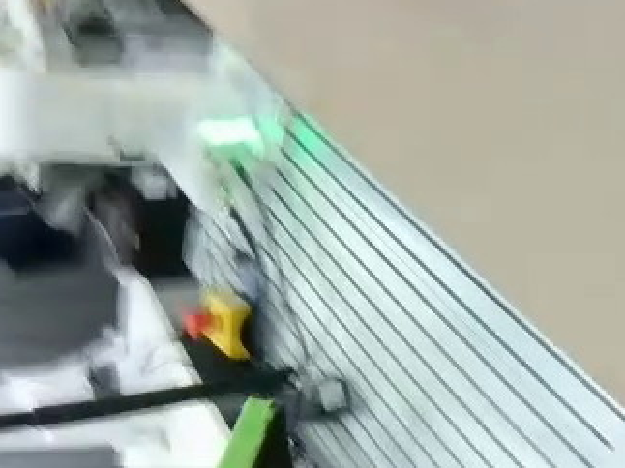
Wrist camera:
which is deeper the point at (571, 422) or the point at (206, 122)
Probably the point at (206, 122).
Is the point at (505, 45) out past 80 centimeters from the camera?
no
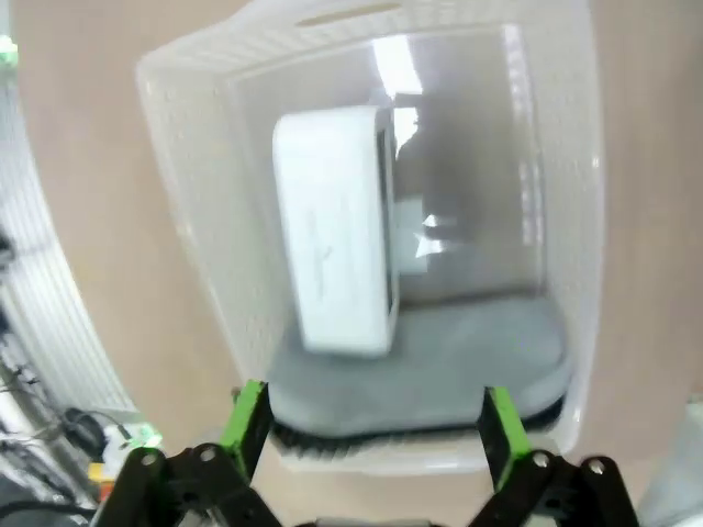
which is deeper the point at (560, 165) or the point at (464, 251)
Probably the point at (464, 251).
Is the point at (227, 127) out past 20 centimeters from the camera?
yes
